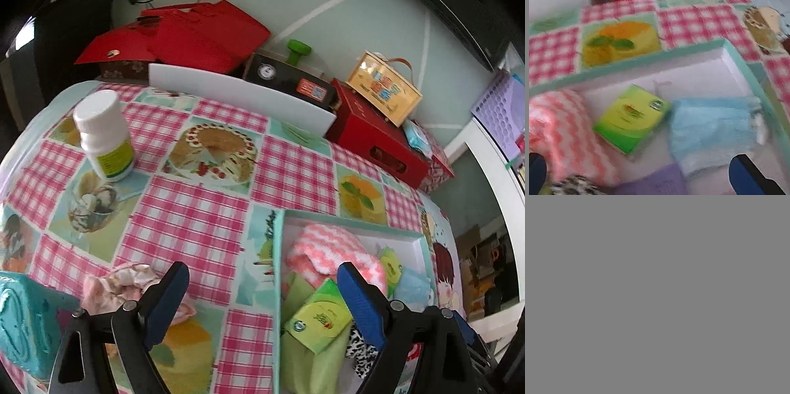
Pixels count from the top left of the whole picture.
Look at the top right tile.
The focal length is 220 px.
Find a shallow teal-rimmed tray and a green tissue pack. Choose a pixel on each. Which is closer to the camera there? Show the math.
Shallow teal-rimmed tray: pixel (738, 67), depth ~ 22.6 cm
Green tissue pack: pixel (632, 117), depth ~ 20.0 cm
Compare the depths: 20.0 < 22.6
Closer: green tissue pack
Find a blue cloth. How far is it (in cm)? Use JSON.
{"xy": [710, 131], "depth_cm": 17.7}
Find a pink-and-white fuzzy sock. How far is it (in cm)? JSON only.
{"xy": [560, 124], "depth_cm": 17.0}
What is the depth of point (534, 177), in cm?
8.9
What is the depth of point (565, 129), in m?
0.169
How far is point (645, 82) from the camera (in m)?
0.251
